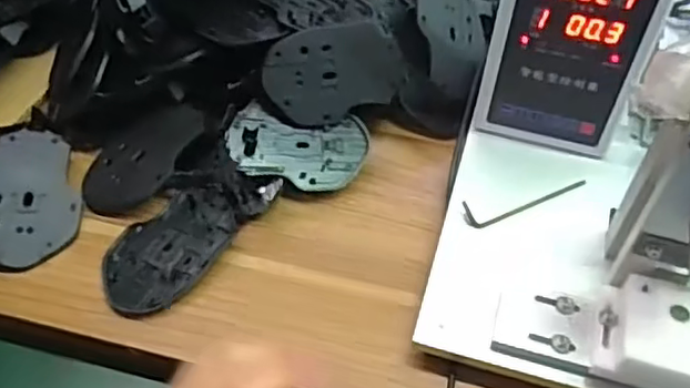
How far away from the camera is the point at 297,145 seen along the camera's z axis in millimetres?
563

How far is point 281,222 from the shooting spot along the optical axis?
1.781 feet

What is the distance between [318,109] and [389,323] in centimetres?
18.0

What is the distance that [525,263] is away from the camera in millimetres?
488

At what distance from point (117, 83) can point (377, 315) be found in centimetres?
28.8

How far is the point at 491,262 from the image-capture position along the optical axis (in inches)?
19.29

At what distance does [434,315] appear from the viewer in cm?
46.7

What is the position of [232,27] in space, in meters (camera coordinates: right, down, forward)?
(-0.091, -0.134, 0.568)

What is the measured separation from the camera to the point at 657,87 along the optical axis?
13.65 inches

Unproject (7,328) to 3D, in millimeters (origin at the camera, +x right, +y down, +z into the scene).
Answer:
(-234, 93, 486)

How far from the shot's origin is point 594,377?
0.43 metres

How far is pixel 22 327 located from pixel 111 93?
197 mm

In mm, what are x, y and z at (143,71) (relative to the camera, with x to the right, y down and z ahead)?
(-162, -98, 566)

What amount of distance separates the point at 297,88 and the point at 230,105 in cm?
5.5

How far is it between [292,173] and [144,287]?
0.14 metres

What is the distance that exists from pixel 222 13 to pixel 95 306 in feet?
0.82

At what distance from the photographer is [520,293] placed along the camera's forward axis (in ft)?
1.55

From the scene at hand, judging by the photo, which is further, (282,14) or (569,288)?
(282,14)

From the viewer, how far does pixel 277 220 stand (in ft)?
1.78

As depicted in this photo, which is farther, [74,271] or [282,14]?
[282,14]

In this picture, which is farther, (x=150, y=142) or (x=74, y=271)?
(x=150, y=142)

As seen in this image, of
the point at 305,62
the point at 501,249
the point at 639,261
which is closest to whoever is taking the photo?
the point at 639,261

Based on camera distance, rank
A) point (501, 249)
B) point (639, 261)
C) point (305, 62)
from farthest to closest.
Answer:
1. point (305, 62)
2. point (501, 249)
3. point (639, 261)
